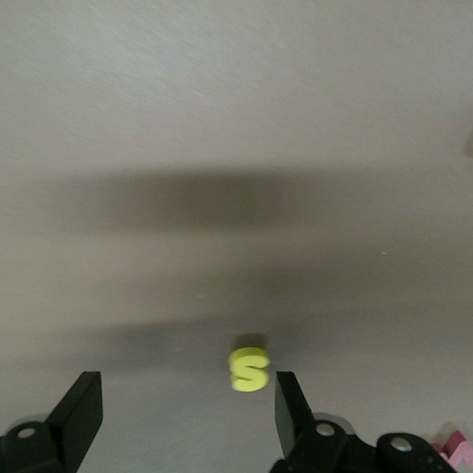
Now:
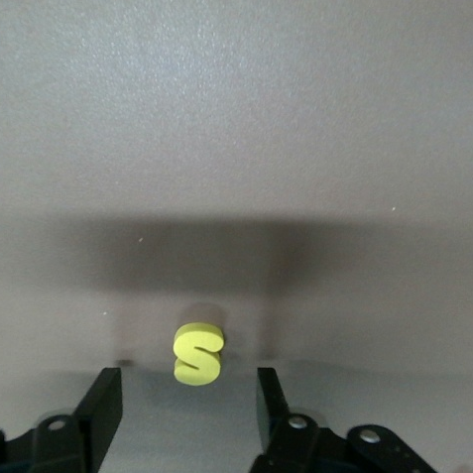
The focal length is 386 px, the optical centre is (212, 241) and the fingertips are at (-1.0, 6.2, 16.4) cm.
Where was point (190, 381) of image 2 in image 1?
[243, 388]
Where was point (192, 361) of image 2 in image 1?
[245, 375]
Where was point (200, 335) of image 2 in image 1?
[251, 358]
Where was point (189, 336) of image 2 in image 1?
[243, 359]
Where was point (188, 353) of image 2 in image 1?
[242, 370]
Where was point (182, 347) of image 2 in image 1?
[238, 366]
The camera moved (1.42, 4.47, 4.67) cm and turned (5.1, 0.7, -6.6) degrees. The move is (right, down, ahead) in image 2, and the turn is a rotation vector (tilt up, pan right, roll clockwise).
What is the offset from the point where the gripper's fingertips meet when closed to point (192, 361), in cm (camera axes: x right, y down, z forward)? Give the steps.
Match in image 1: (245, 375)
Lens distortion: small
Without the rotation = (245, 375) rotated by (-5.1, -0.7, 6.6) degrees = (223, 417)
Disparity in y = 417 - 361 = 56 px
Pixels from centre = 417 - 241 = 176 px
Depth = (focal length * move down - pixels from centre * move ahead) / disparity = (386 * 4.47 - 176 * 4.67) / 56 = (1725.42 - 821.92) / 56 = 903.5 / 56 = 16.1 cm
Right of the camera = (x - centre x) * depth / focal length = (192 - 212) * 16.1 / 386 = -0.8 cm
Down from the camera = (y - centre y) * depth / focal length = (361 - 241) * 16.1 / 386 = 5.0 cm
From the fingertips = (right, down, depth) - fingertips = (-0.8, 5.0, 16.1) - (-1.0, 6.2, 16.4) = (0.2, -1.2, -0.3) cm
Is that point where the fingertips would close? maybe
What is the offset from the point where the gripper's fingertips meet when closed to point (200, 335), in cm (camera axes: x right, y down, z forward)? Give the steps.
Match in image 1: (251, 358)
Lens distortion: small
Without the rotation = (251, 358) rotated by (-5.1, -0.7, 6.6) degrees = (231, 400)
Disparity in y = 400 - 335 = 65 px
Pixels from centre = 400 - 241 = 159 px
Depth = (focal length * move down - pixels from centre * move ahead) / disparity = (386 * 4.47 - 159 * 4.67) / 65 = (1725.42 - 742.53) / 65 = 982.89 / 65 = 15.1 cm
Right of the camera = (x - centre x) * depth / focal length = (200 - 212) * 15.1 / 386 = -0.5 cm
Down from the camera = (y - centre y) * depth / focal length = (335 - 241) * 15.1 / 386 = 3.7 cm
From the fingertips = (right, down, depth) - fingertips = (-0.5, 3.7, 15.1) - (-1.0, 6.2, 16.4) = (0.5, -2.5, -1.3) cm
Is that point where the fingertips would close? no
